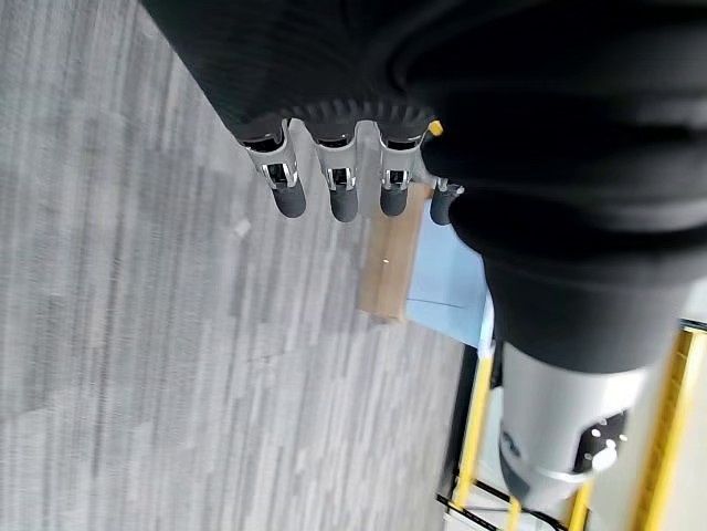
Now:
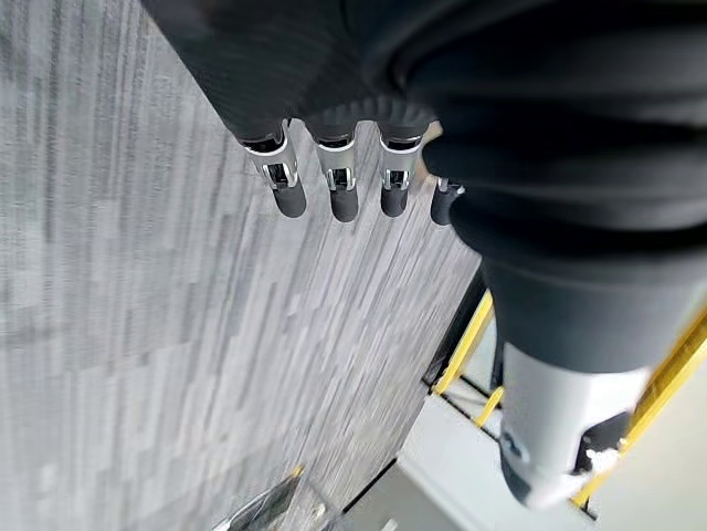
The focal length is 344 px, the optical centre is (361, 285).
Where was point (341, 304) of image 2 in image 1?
[345, 446]
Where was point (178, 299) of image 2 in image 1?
[199, 493]
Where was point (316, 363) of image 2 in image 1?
[330, 515]
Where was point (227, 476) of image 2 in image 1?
out of view
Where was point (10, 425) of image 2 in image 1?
out of view
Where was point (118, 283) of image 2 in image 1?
[148, 496]
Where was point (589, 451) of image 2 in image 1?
on the gripper
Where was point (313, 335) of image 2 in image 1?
[323, 487]
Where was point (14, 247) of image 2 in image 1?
[64, 492]
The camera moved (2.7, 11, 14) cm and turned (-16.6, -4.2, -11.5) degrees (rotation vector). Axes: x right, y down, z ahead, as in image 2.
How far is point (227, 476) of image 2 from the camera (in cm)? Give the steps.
Match in image 1: out of view, so can't triangulate
Depth ≈ 115.1 cm
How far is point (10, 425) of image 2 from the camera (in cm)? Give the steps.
Match in image 1: out of view, so can't triangulate
Depth ≈ 58.2 cm
